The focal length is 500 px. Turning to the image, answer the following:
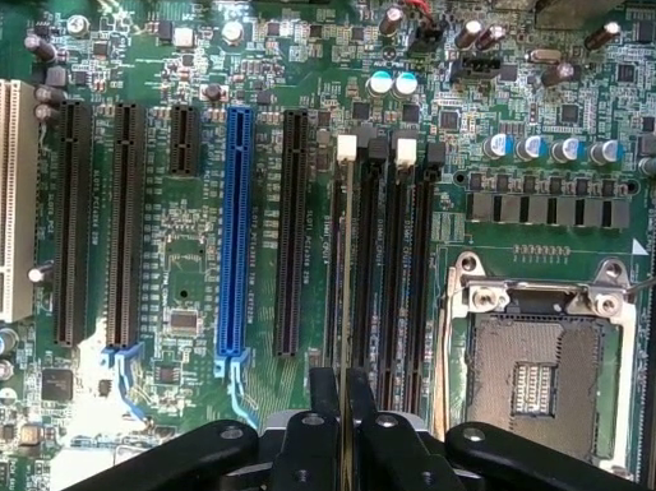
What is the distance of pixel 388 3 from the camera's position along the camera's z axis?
0.19 meters

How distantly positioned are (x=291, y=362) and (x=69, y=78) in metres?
0.14

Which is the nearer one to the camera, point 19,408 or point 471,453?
point 471,453

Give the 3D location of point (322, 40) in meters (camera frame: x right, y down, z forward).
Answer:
(-0.002, -0.077, 0.186)

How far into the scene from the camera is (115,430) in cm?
19.0

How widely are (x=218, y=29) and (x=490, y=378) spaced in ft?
0.55

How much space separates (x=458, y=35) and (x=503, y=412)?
14.3 cm

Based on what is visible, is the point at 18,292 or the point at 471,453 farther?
the point at 18,292

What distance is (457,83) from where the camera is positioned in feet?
0.62

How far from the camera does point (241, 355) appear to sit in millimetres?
184

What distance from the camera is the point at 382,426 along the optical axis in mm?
111

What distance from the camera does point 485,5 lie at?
188 mm

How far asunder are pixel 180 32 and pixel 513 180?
137 millimetres

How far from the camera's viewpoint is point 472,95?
0.625 feet

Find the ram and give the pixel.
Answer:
(349,447)

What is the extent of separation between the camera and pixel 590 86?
0.19 m

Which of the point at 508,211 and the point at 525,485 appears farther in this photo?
the point at 508,211

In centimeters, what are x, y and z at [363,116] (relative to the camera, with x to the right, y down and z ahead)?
(1.3, -4.9, 18.9)
